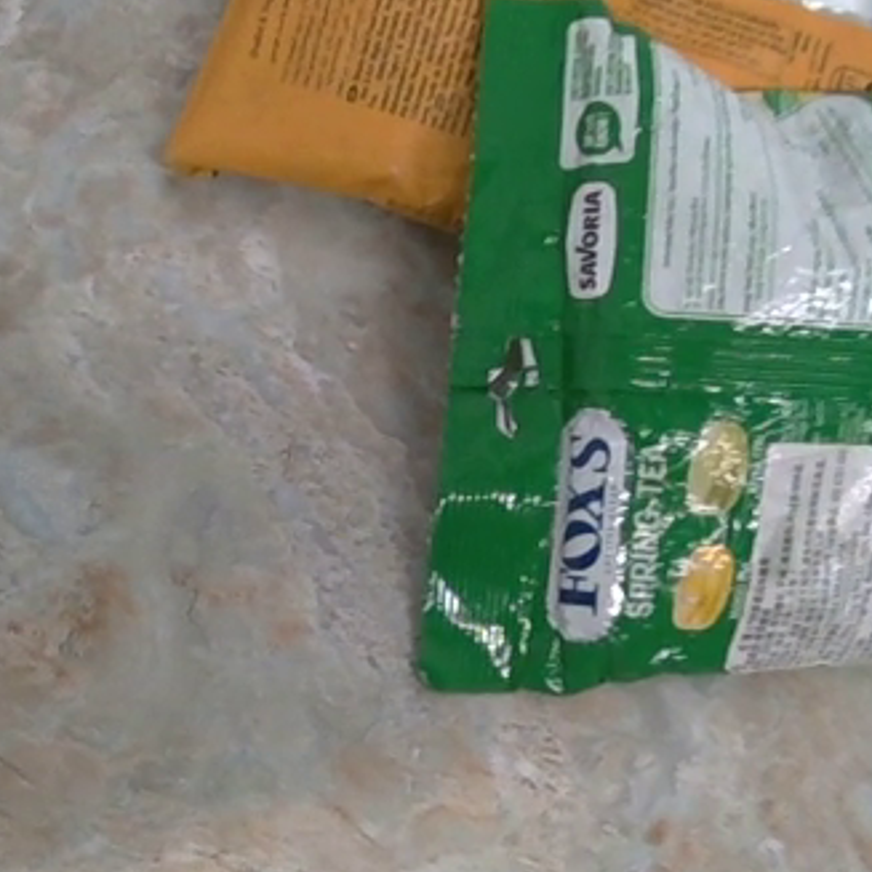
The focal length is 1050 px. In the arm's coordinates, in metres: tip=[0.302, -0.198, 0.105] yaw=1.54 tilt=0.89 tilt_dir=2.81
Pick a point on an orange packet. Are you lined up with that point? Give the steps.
Orange packet: at (390, 28)
Where the gripper would land if it went straight down: (260, 833)
Error right in the picture: about 0.011 m
Error up in the picture: about 0.149 m
Picture right, in the arm's axes = (cos(yaw), sin(yaw)) = (cos(1.54), sin(1.54)) = (0.031, 1.000)
Picture up, in the arm's axes = (-sin(yaw), cos(yaw)) = (-1.000, 0.031)
Move = error right * picture right + error up * picture up = 0.011 * (0.031, 1.000) + 0.149 * (-1.000, 0.031) = (-0.149, 0.016) m
Goal = tip + move = (0.302, -0.198) + (-0.149, 0.016) = (0.153, -0.182) m
Distance to move = sqrt((-0.149)^2 + 0.016^2) = 0.150 m
Lined up (within 0.02 m)? 0.150 >= 0.02, so no
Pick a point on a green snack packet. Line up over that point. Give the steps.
Green snack packet: at (790, 364)
Where the gripper would land if it went straight down: (260, 833)
Error right in the picture: about 0.087 m
Error up in the picture: about 0.082 m
Picture right, in the arm's axes = (cos(yaw), sin(yaw)) = (cos(1.54), sin(1.54)) = (0.031, 1.000)
Picture up, in the arm's axes = (-sin(yaw), cos(yaw)) = (-1.000, 0.031)
Move = error right * picture right + error up * picture up = 0.087 * (0.031, 1.000) + 0.082 * (-1.000, 0.031) = (-0.079, 0.090) m
Goal = tip + move = (0.302, -0.198) + (-0.079, 0.090) = (0.223, -0.108) m
Distance to move = sqrt((-0.079)^2 + 0.090^2) = 0.120 m
Lined up before moving (within 0.02 m)? 0.120 >= 0.02, so no
